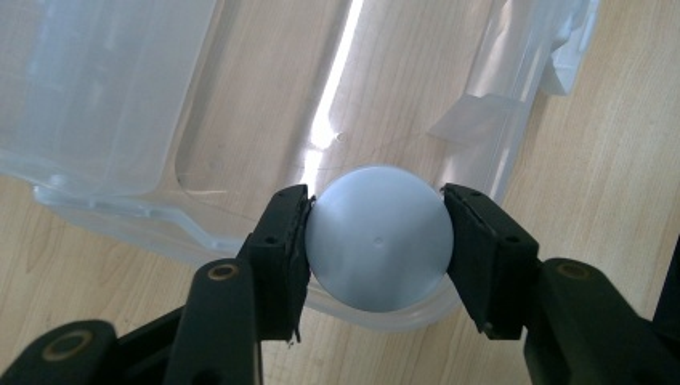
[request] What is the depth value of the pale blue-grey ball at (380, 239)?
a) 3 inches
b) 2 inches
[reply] a
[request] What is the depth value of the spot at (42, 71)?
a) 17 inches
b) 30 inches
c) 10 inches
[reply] c
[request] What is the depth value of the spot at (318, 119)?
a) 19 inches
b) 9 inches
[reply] b
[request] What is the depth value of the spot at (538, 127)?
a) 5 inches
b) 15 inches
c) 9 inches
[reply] c
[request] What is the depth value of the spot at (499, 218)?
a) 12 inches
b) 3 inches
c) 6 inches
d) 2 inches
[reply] b
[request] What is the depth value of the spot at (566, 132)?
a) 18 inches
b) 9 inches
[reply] b
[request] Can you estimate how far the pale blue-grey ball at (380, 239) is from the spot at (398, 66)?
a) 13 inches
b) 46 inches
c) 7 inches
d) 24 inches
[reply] c
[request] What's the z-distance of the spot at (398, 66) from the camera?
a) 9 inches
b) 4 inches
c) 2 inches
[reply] a
